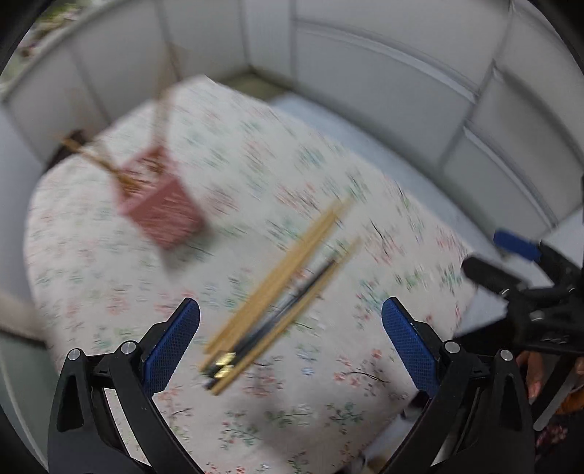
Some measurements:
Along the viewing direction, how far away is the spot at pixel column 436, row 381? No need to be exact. I'd say 53 millimetres.
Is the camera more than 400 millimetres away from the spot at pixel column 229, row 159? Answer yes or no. No.
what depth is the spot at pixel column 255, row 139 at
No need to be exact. 328 millimetres from the camera.
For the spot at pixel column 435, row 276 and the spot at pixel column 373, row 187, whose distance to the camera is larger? The spot at pixel column 373, row 187.
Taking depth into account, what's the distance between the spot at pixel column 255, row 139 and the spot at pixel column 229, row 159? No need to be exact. ~55 millimetres
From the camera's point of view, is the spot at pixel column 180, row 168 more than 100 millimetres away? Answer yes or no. Yes.
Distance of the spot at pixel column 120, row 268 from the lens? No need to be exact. Roughly 241 millimetres from the viewpoint.
